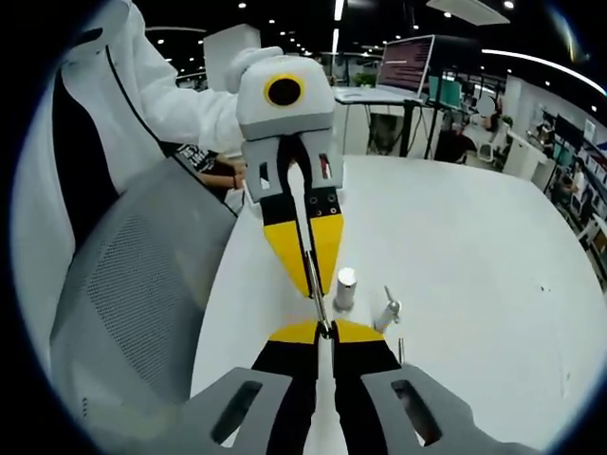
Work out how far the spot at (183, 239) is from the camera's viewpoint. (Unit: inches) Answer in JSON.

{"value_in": 9.5}

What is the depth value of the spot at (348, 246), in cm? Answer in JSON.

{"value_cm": 29.5}

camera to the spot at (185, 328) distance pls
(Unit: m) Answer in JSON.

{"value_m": 0.200}

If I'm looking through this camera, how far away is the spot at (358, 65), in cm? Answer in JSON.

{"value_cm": 357.6}

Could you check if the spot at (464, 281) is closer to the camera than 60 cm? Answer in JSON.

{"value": true}

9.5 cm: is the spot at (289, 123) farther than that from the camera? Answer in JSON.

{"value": true}

